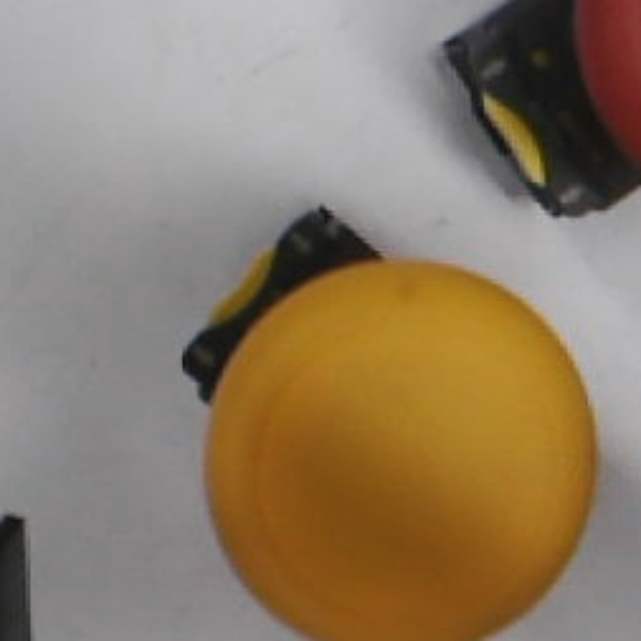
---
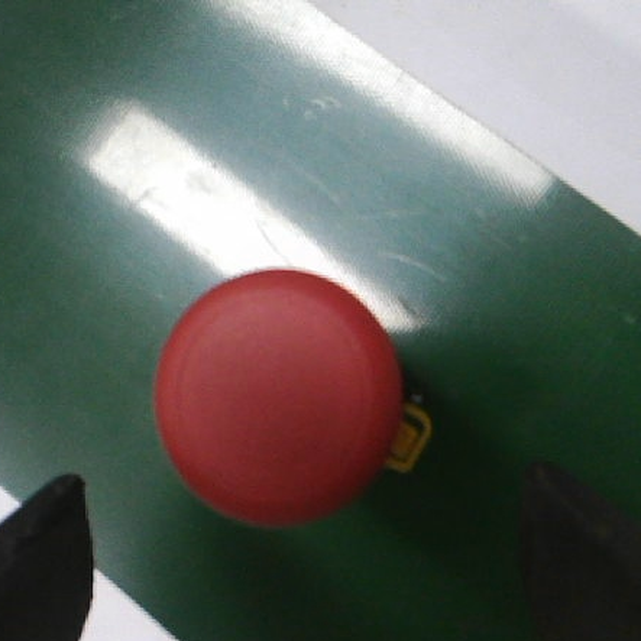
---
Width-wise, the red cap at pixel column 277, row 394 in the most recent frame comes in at 4.0 cm.
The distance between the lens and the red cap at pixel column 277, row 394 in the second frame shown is 11.1 cm.
